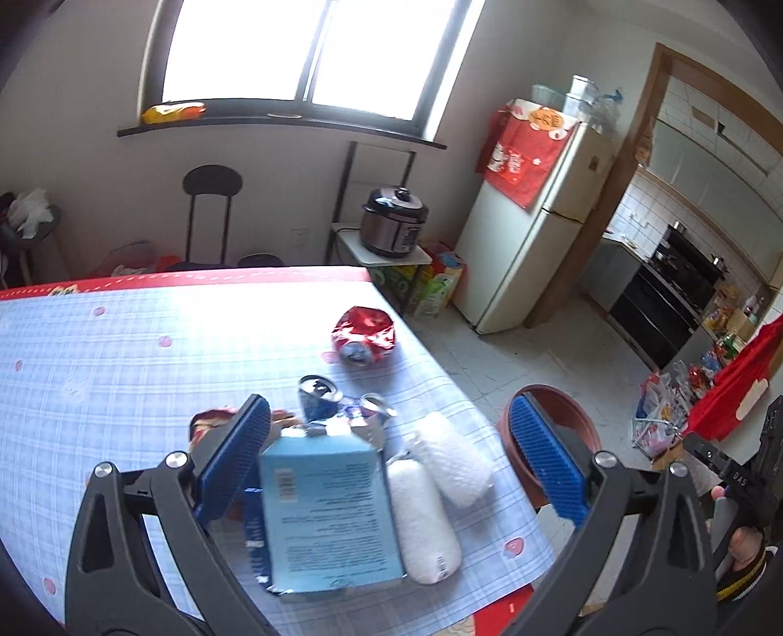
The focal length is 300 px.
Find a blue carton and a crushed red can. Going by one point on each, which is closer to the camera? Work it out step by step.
Blue carton: at (327, 511), depth ≈ 21.8 cm
Crushed red can: at (362, 336), depth ≈ 42.8 cm
Comparison: 21.8 < 42.8
Closer to the camera: blue carton
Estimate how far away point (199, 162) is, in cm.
91.7
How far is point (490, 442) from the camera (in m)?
0.36
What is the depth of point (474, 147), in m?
1.53
